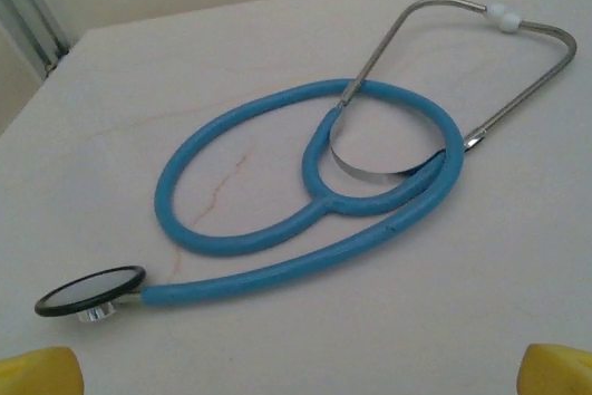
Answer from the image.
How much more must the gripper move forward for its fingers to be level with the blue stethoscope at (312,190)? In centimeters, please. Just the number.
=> 12.9
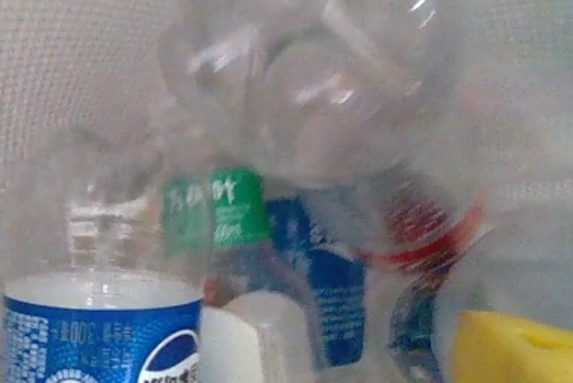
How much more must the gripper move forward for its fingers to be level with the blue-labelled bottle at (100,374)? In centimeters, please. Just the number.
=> 3.8
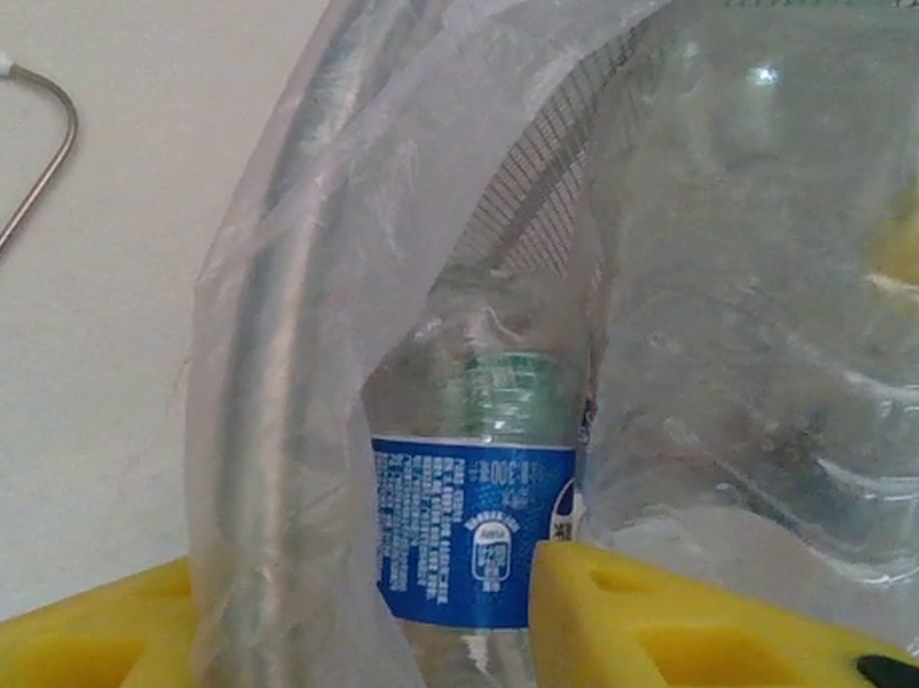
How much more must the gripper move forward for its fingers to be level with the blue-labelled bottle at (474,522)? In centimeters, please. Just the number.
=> 7.8
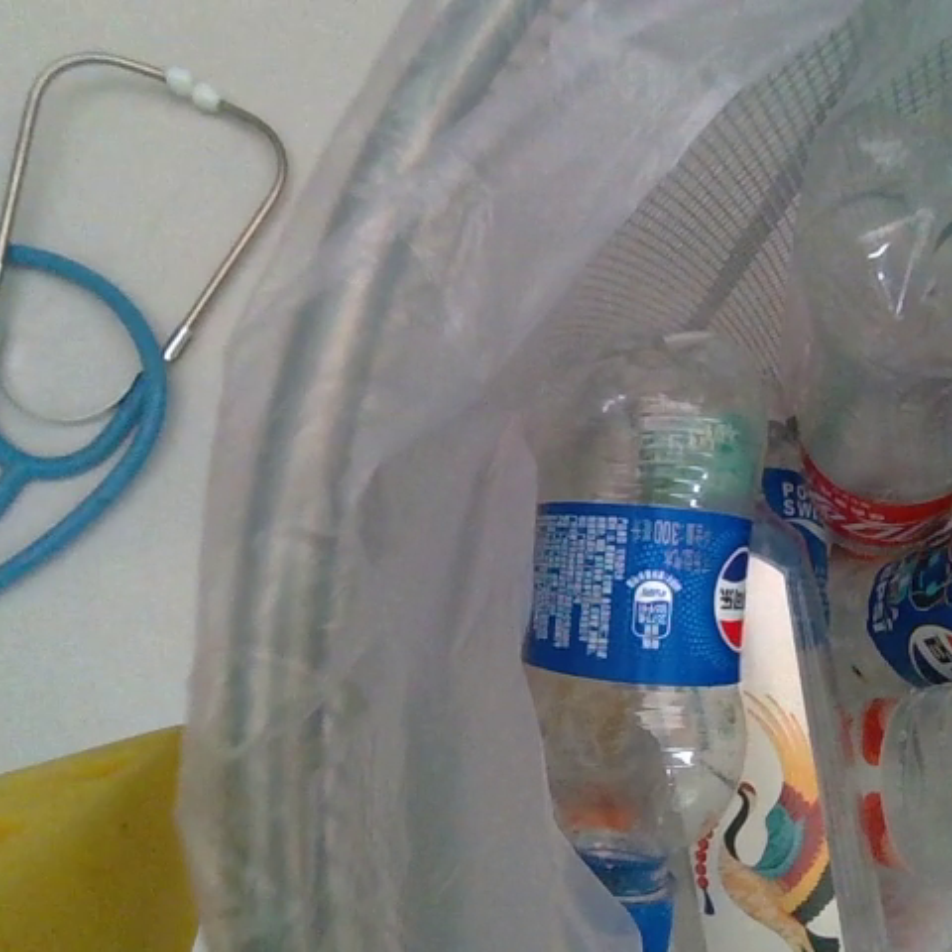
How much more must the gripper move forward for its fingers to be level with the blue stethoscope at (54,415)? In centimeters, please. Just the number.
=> 23.0
